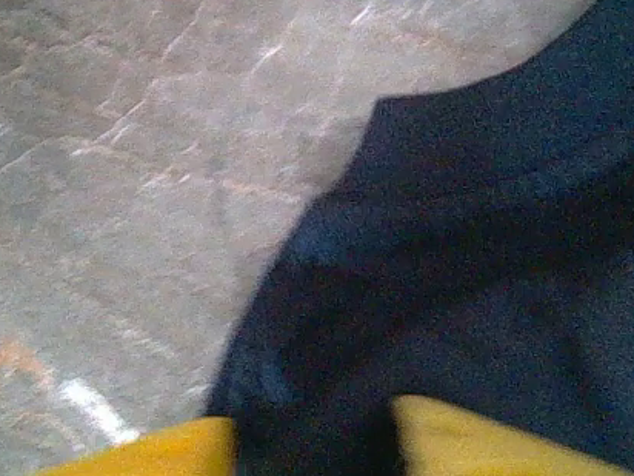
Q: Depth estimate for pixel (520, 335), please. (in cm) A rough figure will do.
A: Roughly 13 cm
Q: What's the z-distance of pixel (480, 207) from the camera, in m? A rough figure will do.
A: Roughly 0.13 m
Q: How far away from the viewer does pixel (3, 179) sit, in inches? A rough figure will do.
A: Roughly 6 in
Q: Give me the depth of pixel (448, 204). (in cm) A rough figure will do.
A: Roughly 13 cm
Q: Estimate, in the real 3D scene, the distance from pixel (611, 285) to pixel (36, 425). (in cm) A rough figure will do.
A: Roughly 14 cm
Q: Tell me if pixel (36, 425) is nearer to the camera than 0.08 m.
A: No
